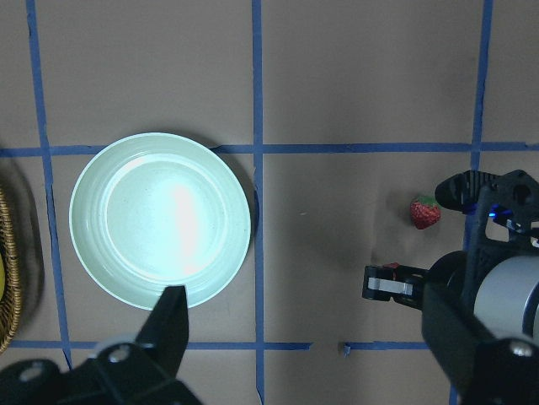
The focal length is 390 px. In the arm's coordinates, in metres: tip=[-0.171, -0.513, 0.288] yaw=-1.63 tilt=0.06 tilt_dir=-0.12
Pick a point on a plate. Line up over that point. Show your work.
Plate: at (160, 218)
Where the gripper would land: (291, 197)
Gap right in the picture ≈ -0.148 m
Gap up in the picture ≈ -0.021 m
Picture right, in the arm's axes = (cos(yaw), sin(yaw)) = (cos(-1.63), sin(-1.63)) = (-0.059, -0.998)
Picture up, in the arm's axes = (-sin(yaw), cos(yaw)) = (0.998, -0.059)
Move = gap right × picture right + gap up × picture up = -0.148 × (-0.059, -0.998) + (-0.021) × (0.998, -0.059) = (-0.012, 0.149) m
New position = tip + move = (-0.171, -0.513) + (-0.012, 0.149) = (-0.183, -0.364) m
Length of the move = √((-0.012)² + 0.149²) = 0.149 m
Lined up to begin with (within 0.02 m)? 0.149 ≥ 0.02, so no
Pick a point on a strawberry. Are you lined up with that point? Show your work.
Strawberry: at (425, 214)
Where the gripper would land: (291, 197)
Gap right in the picture ≈ 0.139 m
Gap up in the picture ≈ -0.017 m
Picture right, in the arm's axes = (cos(yaw), sin(yaw)) = (cos(-1.63), sin(-1.63)) = (-0.059, -0.998)
Picture up, in the arm's axes = (-sin(yaw), cos(yaw)) = (0.998, -0.059)
Move = gap right × picture right + gap up × picture up = 0.139 × (-0.059, -0.998) + (-0.017) × (0.998, -0.059) = (-0.025, -0.138) m
New position = tip + move = (-0.171, -0.513) + (-0.025, -0.138) = (-0.196, -0.651) m
Length of the move = √((-0.025)² + (-0.138)²) = 0.140 m
Lined up (within 0.02 m)? 0.140 ≥ 0.02, so no
